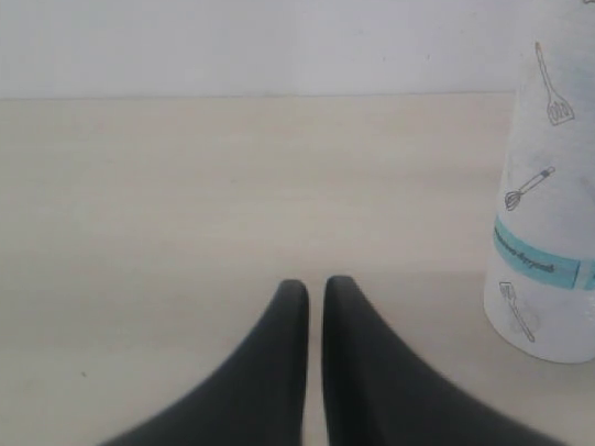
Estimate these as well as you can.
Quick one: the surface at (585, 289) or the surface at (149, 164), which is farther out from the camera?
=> The farther one is the surface at (149, 164).
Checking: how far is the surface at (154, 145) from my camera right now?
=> Maybe 59.4 centimeters.
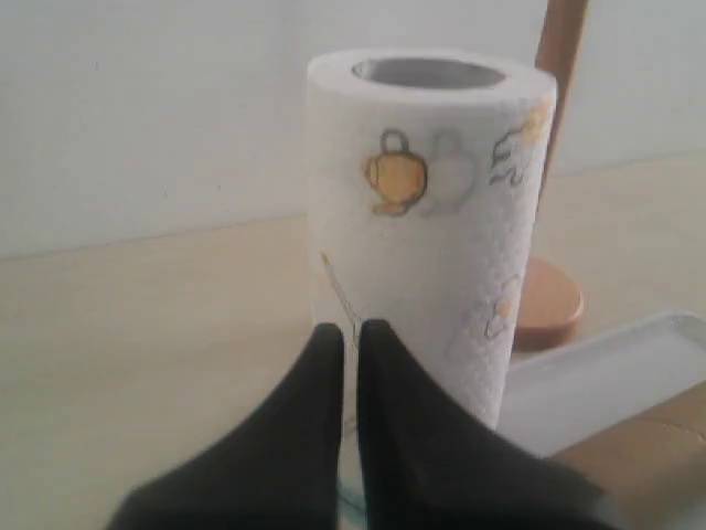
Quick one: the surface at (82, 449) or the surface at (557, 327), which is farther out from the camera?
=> The farther one is the surface at (557, 327).
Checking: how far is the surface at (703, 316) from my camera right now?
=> Maybe 46.8 centimeters.
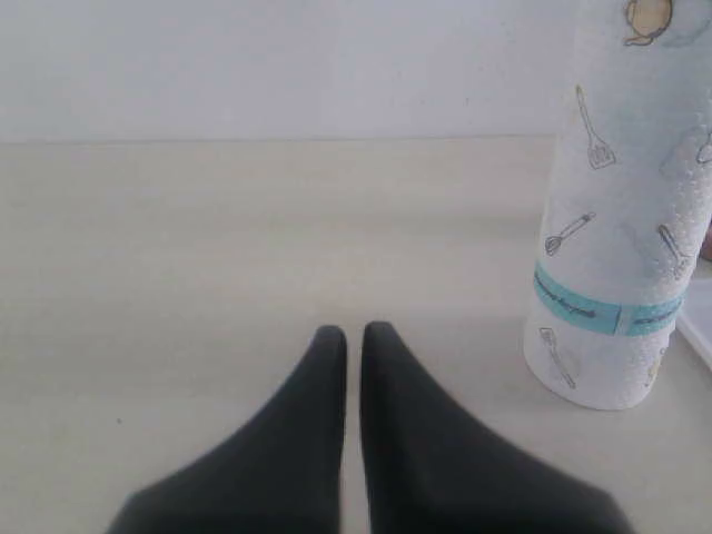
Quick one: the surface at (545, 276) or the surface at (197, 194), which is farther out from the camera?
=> The farther one is the surface at (197, 194).
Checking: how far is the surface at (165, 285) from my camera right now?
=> Maybe 44.9 centimeters.
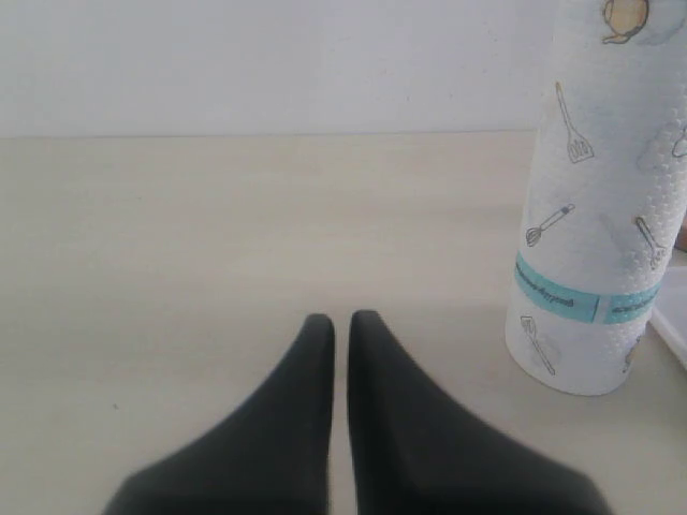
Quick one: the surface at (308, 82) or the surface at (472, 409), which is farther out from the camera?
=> The farther one is the surface at (308, 82).
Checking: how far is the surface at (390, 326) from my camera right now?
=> Maybe 38.9 centimeters.
